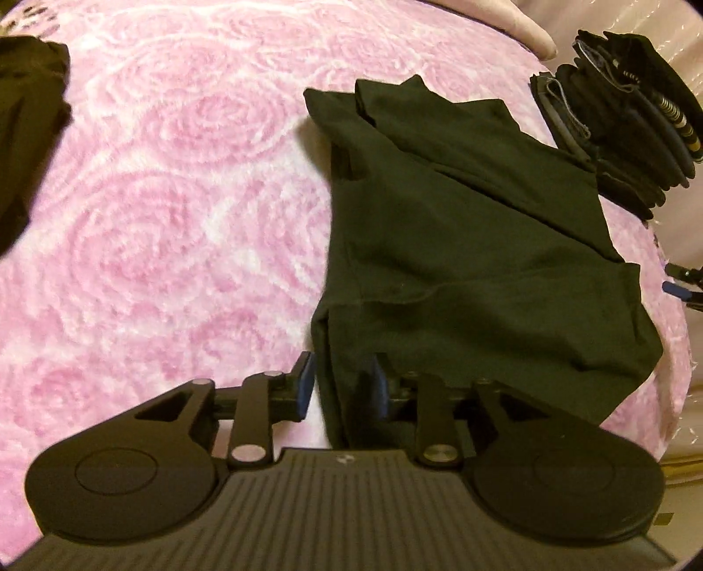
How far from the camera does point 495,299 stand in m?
0.223

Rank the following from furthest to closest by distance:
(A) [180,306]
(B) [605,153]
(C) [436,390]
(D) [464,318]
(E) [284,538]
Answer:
1. (B) [605,153]
2. (D) [464,318]
3. (A) [180,306]
4. (C) [436,390]
5. (E) [284,538]

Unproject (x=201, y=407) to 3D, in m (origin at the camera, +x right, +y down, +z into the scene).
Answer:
(-0.040, 0.034, 0.078)

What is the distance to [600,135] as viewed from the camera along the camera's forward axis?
15.72 inches

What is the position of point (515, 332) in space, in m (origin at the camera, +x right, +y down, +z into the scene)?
(0.125, 0.035, 0.217)

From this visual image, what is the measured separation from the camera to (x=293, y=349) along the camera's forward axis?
0.600ft

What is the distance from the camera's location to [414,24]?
0.423 meters

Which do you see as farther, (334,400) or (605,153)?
(605,153)

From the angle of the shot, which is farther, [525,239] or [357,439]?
[525,239]

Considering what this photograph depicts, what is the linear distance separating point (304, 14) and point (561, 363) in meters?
0.506

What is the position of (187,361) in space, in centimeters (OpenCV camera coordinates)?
(-8.7, 4.1, 15.6)

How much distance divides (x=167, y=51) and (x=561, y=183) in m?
0.504

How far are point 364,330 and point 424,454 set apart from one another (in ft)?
0.428

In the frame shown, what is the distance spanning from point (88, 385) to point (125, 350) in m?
0.032

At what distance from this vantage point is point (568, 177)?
14.76 inches

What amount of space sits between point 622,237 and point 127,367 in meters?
0.697

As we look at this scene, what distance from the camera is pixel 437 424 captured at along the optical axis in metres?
0.074

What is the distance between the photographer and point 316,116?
22.8 cm

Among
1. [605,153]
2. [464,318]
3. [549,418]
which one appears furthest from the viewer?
[605,153]

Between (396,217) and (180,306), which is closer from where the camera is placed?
(180,306)

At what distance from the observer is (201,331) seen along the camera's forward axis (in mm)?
165

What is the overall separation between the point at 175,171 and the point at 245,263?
88 mm

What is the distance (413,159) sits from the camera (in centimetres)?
26.3
